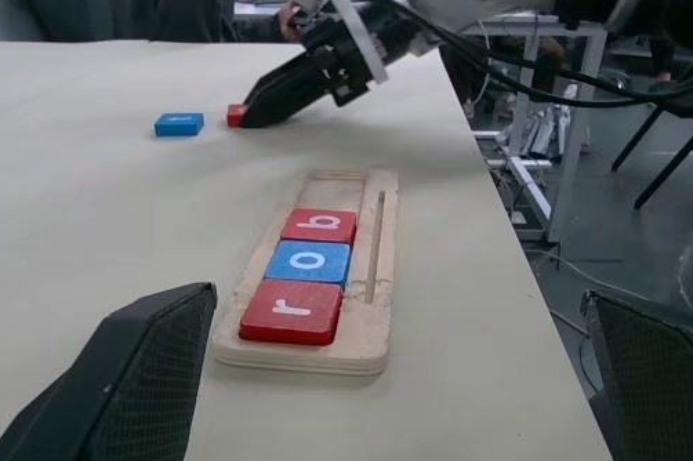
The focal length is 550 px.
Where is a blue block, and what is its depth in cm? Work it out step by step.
Pixel: (300, 261)
Edges: (272, 258), (346, 264)
Span in pixels = sqrt((346 - 272)^2 + (264 - 258)^2) = 74 px
Physical span ≈ 3.0 cm
Depth = focal length * physical span / span in pixels = 550 * 3.0 / 74 = 22.3 cm
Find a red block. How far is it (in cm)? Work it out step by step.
Pixel: (287, 312)
Edges: (246, 309), (337, 315)
Span in pixels = sqrt((337 - 246)^2 + (315 - 309)^2) = 91 px
Physical span ≈ 3.1 cm
Depth = focal length * physical span / span in pixels = 550 * 3.1 / 91 = 18.7 cm
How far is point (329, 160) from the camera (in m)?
0.336
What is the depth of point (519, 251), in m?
0.247
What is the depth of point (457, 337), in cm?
19.2
